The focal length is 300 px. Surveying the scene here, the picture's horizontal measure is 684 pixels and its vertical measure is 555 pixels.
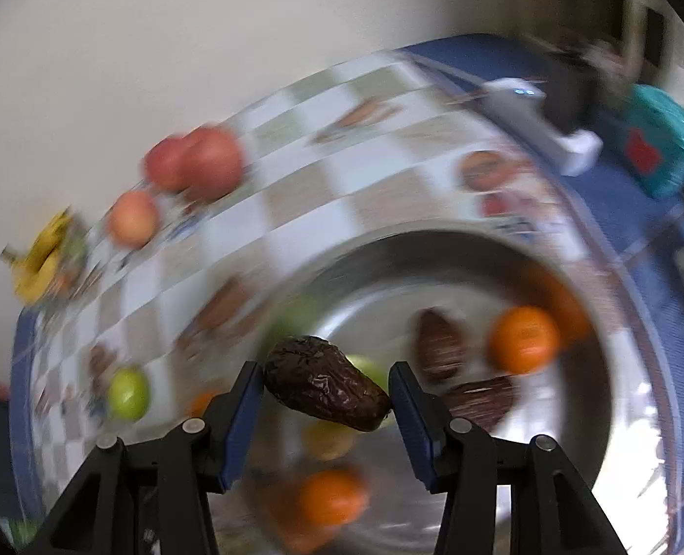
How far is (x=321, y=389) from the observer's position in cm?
10.7

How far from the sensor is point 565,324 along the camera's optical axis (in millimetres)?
143

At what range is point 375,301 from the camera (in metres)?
0.199

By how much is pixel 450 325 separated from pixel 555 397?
3.44 inches

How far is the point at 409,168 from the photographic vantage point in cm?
22.7

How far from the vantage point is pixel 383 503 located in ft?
0.477

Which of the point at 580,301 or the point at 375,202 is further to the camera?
the point at 375,202

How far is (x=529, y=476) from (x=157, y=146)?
42.4 cm

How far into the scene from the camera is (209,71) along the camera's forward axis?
0.989 feet

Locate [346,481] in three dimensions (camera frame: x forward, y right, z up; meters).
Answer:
(0.138, 0.004, -0.111)

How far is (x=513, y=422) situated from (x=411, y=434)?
0.110 m

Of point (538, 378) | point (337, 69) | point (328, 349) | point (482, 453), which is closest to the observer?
point (482, 453)

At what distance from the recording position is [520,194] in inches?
7.58

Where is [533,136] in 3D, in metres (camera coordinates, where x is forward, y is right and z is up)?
(0.208, 0.172, 0.127)

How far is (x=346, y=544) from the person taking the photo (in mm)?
131

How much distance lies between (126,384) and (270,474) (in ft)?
0.494

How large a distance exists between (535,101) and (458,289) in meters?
0.201

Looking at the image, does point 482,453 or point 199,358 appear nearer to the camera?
point 482,453

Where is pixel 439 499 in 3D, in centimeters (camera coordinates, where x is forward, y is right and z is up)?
(13.8, 6.1, -13.2)

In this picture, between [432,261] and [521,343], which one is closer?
[521,343]

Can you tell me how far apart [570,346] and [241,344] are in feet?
0.749

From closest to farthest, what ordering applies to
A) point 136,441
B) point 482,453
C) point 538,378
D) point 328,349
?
1. point 482,453
2. point 328,349
3. point 538,378
4. point 136,441

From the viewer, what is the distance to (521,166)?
19.8 cm
